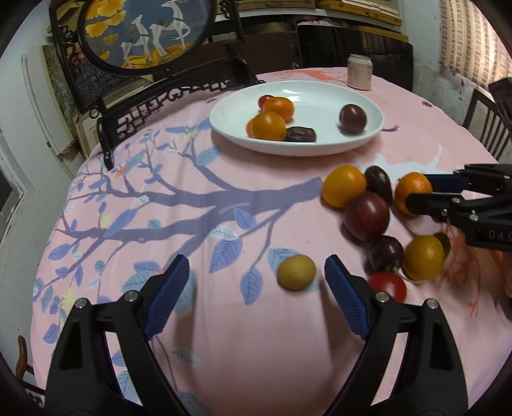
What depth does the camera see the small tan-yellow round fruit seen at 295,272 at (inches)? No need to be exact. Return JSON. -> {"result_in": 5}
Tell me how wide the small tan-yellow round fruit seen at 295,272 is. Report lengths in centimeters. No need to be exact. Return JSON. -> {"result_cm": 3}
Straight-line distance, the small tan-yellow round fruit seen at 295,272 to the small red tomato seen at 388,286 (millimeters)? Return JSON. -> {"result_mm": 61}
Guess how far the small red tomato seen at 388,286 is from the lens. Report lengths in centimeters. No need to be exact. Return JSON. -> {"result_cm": 9}
